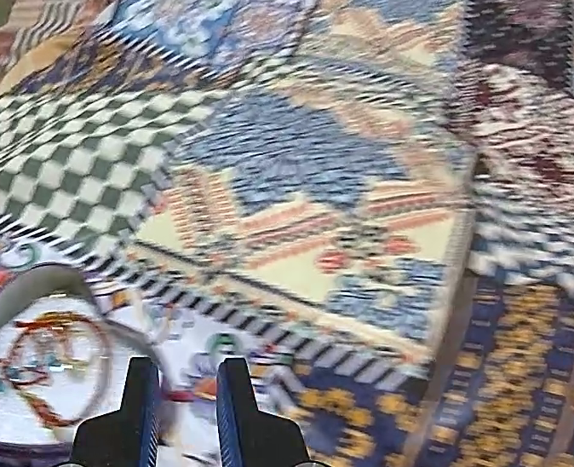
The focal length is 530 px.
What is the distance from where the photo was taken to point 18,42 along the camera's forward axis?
868 mm

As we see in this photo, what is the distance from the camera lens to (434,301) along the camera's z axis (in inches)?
9.59

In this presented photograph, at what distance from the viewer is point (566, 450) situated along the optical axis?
0.683 ft

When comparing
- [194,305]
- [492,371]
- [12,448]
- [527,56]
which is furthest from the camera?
[527,56]

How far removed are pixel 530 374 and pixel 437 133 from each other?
222 millimetres

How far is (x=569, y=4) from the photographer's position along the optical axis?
0.548 metres

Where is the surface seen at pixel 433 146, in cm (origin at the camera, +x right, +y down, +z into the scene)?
(10.8, -6.3, 37.2)

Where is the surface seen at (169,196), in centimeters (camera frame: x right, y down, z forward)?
(-6.7, -2.1, 29.6)

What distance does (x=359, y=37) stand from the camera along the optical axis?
1.780 ft

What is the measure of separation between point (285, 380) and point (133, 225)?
0.126 meters

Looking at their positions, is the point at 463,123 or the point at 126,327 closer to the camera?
the point at 126,327

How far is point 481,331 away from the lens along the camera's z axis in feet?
0.768

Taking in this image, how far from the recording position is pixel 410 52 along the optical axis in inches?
21.22

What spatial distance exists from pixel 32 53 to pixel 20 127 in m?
0.294

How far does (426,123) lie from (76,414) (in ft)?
1.071

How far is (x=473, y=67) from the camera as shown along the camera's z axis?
52.6cm

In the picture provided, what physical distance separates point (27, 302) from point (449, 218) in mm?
230

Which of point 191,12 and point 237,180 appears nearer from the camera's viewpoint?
point 237,180

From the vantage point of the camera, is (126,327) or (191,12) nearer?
(126,327)

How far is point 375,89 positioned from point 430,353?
0.943 ft

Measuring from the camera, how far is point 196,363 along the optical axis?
249 mm

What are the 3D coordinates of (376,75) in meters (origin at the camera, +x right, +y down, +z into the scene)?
(0.095, -0.157, 0.510)

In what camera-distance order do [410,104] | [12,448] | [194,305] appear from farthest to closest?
[410,104]
[194,305]
[12,448]
